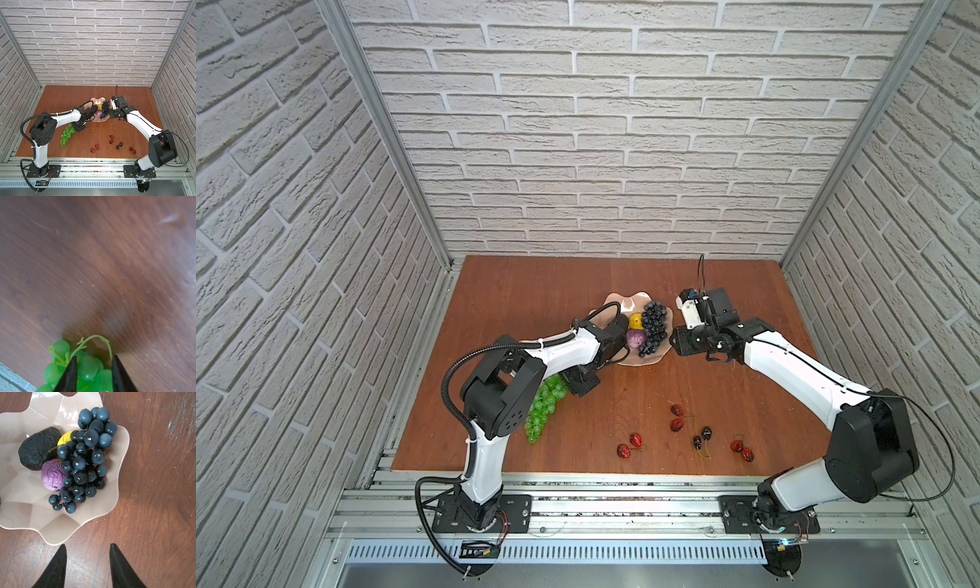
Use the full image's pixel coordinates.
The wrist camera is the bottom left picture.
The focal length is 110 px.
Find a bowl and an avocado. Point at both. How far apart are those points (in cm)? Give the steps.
Bowl: pixel (19, 511), depth ≈ 20.1 cm
Avocado: pixel (37, 448), depth ≈ 19.1 cm
Difference across the image ≈ 11.1 cm
Depth difference = 20.1 - 19.1 = 1.0 cm
Total distance = √(difference across the image² + depth difference²) = √(11.1² + 1.0²) = 11.1 cm
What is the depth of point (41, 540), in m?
0.233
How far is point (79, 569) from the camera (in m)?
0.213
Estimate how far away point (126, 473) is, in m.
0.221
